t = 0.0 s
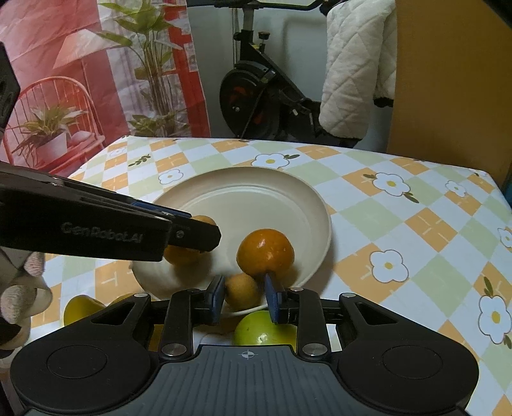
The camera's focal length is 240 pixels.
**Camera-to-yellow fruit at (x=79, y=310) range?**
0.148 m.

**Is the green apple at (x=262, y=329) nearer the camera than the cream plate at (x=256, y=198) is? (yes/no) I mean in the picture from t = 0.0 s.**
Yes.

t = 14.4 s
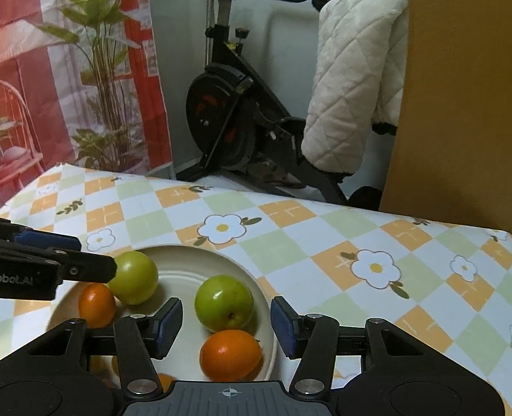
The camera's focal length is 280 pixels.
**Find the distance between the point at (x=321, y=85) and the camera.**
0.633 m.

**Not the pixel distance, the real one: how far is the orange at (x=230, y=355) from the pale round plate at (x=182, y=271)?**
0.114 m.

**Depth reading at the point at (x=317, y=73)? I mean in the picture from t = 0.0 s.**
1.072 m.

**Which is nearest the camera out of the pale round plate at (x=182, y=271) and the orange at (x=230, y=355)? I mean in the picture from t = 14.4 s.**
The orange.

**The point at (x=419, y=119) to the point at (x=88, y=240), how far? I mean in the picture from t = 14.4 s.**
0.533 m.

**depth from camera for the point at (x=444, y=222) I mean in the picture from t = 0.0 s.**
0.216 m.

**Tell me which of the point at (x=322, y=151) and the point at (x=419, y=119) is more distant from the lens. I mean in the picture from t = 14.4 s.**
The point at (x=322, y=151).

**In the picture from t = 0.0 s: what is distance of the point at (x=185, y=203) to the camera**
0.281 m.

